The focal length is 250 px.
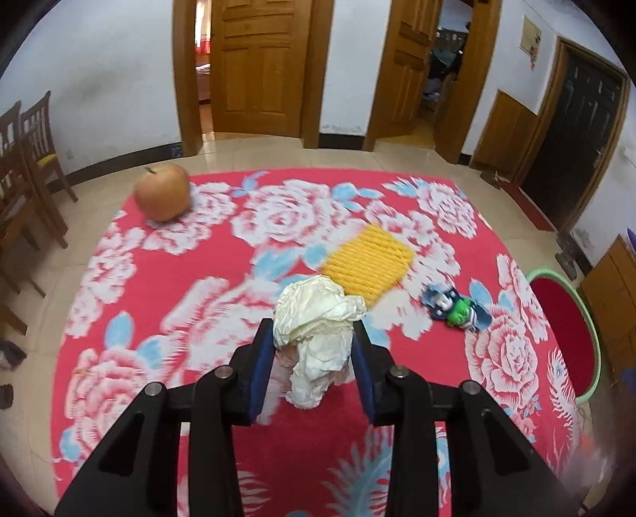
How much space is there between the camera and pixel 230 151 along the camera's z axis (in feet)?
5.09

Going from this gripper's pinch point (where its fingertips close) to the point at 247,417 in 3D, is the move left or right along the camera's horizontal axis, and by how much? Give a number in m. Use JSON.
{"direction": "left", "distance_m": 0.020}

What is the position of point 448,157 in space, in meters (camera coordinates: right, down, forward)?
(1.246, -0.987, 1.885)

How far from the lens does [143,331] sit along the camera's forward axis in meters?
0.16

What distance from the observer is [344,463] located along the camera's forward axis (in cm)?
11.8

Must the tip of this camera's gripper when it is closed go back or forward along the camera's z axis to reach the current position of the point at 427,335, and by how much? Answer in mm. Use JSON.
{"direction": "forward", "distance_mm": 55}

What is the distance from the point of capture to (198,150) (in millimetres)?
1545

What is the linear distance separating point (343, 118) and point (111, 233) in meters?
1.67

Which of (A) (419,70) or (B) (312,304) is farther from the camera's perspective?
(A) (419,70)

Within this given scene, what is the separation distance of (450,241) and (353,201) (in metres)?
0.13

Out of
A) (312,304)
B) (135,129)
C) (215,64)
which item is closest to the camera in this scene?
(312,304)

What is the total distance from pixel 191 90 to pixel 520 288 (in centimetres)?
188.9

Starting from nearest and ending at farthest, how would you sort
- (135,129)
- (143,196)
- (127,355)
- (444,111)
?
(127,355) → (143,196) → (135,129) → (444,111)

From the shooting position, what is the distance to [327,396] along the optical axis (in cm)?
15.0

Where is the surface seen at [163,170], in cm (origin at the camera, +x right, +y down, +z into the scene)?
(-16.6, -10.1, 21.6)

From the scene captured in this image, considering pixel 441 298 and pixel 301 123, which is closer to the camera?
pixel 441 298

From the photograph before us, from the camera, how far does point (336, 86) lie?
1.30 metres

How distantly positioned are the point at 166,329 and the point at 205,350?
0.132ft

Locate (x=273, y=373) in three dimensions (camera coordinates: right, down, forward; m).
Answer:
(-0.029, 0.077, 0.157)

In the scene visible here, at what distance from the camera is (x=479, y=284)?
23.0 cm

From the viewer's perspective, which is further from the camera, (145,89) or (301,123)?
(301,123)

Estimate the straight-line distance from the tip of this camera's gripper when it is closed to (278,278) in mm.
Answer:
90

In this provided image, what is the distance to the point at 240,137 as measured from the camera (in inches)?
68.49

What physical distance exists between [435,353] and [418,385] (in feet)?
0.42

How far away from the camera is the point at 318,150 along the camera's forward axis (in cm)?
163.7

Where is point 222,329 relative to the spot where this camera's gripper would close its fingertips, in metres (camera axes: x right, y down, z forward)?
(-0.072, 0.016, 0.044)

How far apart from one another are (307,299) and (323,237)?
0.485ft
